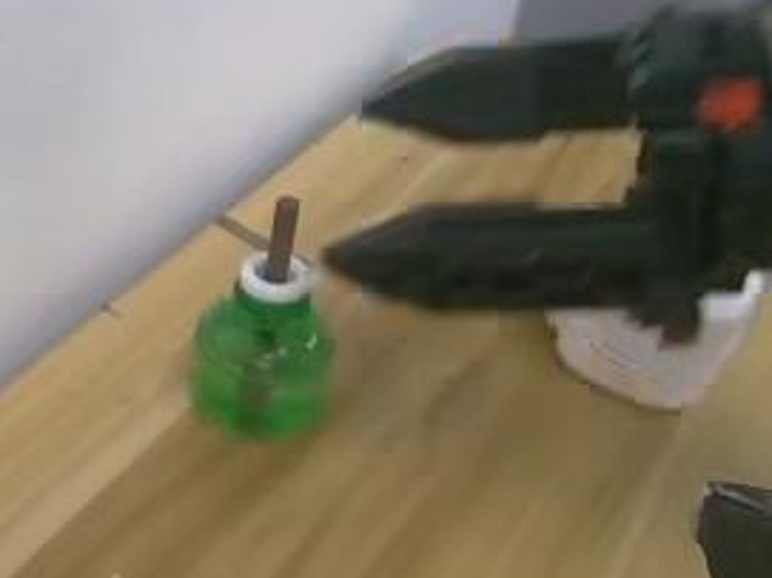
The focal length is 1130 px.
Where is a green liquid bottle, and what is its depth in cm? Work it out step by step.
Pixel: (260, 343)
Endpoints: (254, 438), (272, 282)
Size in pixels = sqrt((272 - 254)**2 + (438 - 282)**2) = 157 px
Physical size ~ 5.1 cm
Distance from the camera = focal length * physical size / size in pixels = 1130 * 5.1 / 157 = 36.7 cm
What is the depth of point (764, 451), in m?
0.381
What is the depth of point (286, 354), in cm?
34.7
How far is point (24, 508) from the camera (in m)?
0.330
